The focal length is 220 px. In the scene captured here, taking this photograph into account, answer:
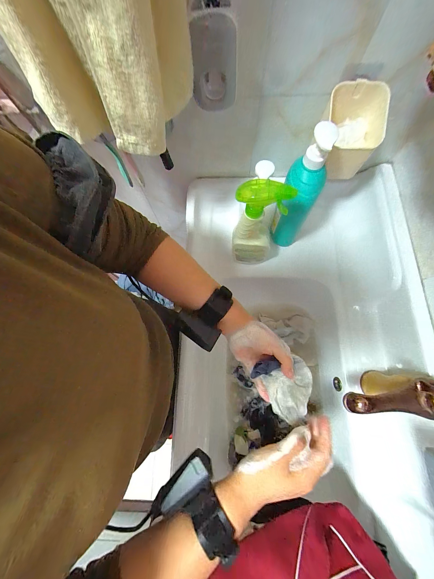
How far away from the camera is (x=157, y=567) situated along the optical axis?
0.705 feet

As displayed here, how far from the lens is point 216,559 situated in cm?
22.9

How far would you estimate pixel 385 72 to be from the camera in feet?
1.17

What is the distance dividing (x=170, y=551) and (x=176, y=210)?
733mm

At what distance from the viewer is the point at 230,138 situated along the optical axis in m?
0.46

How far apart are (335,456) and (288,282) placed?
409 mm

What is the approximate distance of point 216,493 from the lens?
0.852 feet

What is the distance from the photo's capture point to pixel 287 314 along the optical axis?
0.61 meters

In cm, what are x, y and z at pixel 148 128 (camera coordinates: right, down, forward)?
(-9.1, -21.5, 29.0)

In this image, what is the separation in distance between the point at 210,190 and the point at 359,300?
1.528 ft

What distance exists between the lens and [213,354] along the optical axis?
1.908 feet

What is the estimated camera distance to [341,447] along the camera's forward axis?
0.48 metres

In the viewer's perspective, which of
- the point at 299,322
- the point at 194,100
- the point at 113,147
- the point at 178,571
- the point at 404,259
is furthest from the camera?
the point at 299,322

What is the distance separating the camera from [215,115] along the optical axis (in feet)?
1.29

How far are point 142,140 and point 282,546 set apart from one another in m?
0.63

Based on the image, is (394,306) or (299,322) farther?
(299,322)

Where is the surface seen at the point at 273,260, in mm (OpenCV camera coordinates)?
(147, -75, 565)

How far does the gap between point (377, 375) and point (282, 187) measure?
430mm

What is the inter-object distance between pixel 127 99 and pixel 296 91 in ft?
1.05

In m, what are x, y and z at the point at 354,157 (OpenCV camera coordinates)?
(0.246, -0.237, 0.387)

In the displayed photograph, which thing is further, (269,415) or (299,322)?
(299,322)

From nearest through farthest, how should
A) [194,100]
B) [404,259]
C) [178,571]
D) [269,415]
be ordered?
[178,571], [194,100], [404,259], [269,415]
